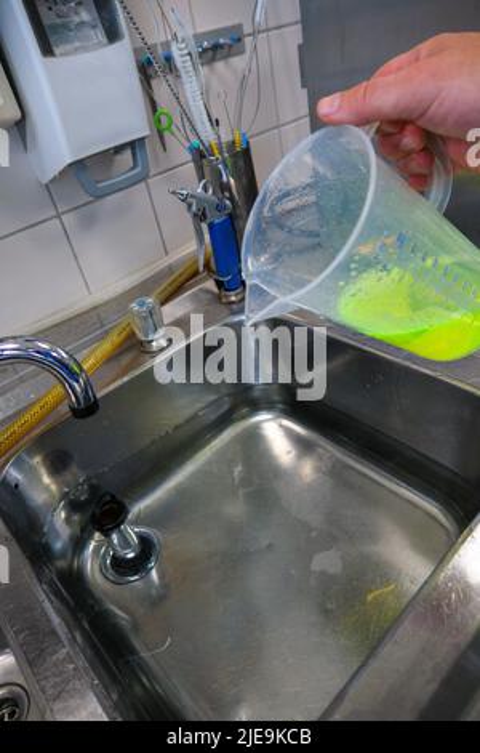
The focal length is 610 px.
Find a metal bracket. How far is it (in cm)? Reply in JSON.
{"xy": [205, 47], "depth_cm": 103.3}
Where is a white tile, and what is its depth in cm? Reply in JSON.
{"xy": [116, 237], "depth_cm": 104.7}
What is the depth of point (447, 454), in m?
0.86
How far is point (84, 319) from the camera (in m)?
1.04
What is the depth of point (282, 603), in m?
0.81
